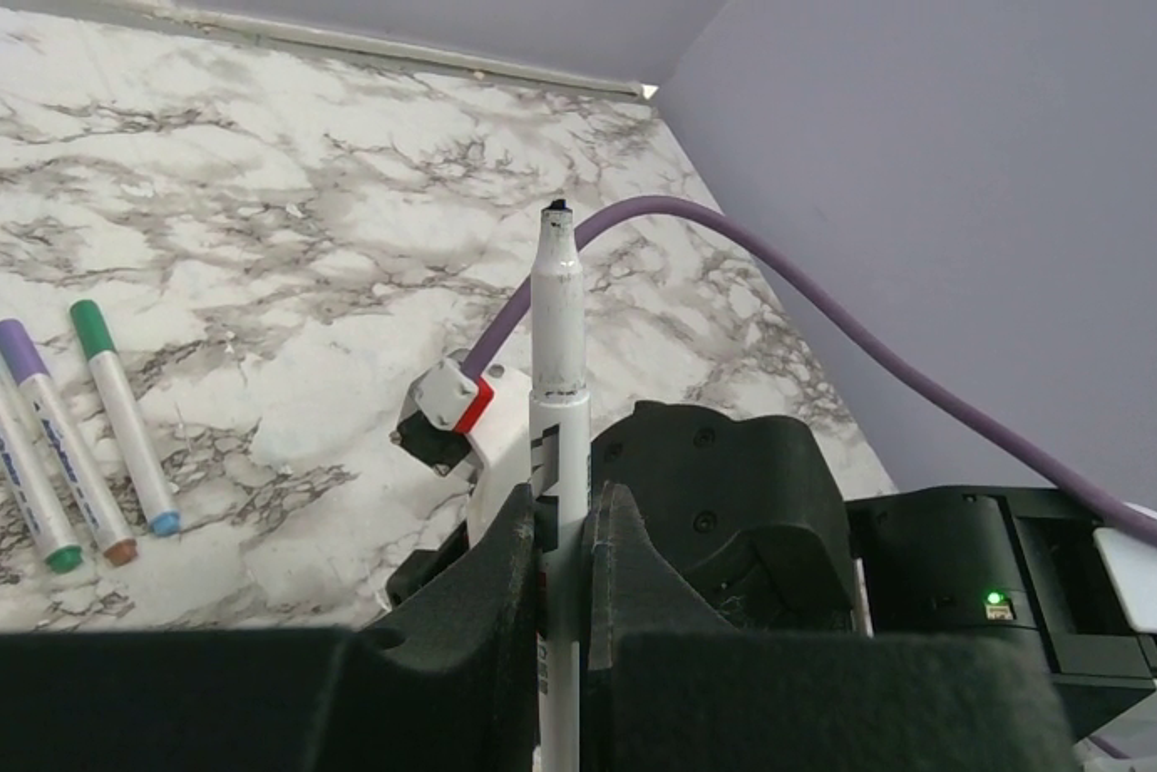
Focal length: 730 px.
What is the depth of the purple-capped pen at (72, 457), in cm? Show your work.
Actual span ≈ 12.4 cm
Edge pixels: (3, 320), (126, 562)
Span in pixels = √((126 - 3)² + (562 - 320)²) = 271 px
Distance = focal length · actual span / span in pixels = 730 · 12.4 / 271 = 33.4 cm
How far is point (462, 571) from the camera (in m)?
0.10
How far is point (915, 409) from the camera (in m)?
0.78
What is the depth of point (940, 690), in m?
0.03
